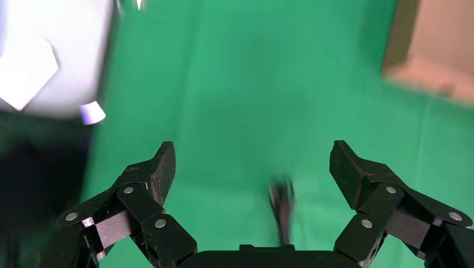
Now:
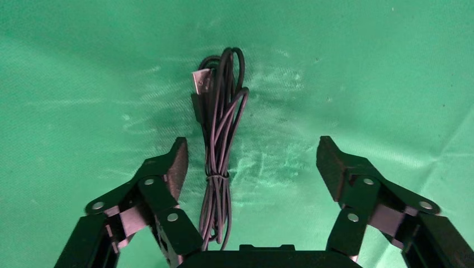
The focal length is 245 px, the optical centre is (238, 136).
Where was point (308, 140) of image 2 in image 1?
[327, 224]
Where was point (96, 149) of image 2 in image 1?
[225, 241]
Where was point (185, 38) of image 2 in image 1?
[263, 184]
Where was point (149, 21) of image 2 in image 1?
[248, 180]
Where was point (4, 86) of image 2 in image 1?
[190, 215]
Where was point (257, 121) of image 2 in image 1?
[299, 217]
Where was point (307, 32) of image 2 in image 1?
[315, 172]
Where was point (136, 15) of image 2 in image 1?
[243, 178]
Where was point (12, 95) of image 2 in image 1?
[192, 219]
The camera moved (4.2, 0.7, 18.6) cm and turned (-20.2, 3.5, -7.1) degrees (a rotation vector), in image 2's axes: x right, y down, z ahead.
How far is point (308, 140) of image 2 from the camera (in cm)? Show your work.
Match in image 1: (327, 224)
Lens distortion: small
With the camera's turn undone = (327, 224) rotated by (20.2, -3.5, 7.1) degrees = (300, 142)
Shift in x = 300 − 308 = -8 px, too small to triangulate
Estimated depth ≈ 17.9 cm
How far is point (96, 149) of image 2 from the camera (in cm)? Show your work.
Match in image 1: (225, 241)
Lens distortion: small
With the camera's turn undone = (225, 241) rotated by (20.2, -3.5, 7.1) degrees = (205, 146)
Shift in x = 205 − 96 = 109 px
Pixels from centre = 205 − 238 = -33 px
Depth = (focal length × move right − pixels from centre × move ahead) ÷ shift = (245 × 4.2 − (-33) × 18.6) ÷ 109 = (1029 − (-613.8)) ÷ 109 = 1642.8 ÷ 109 = 15.1 cm
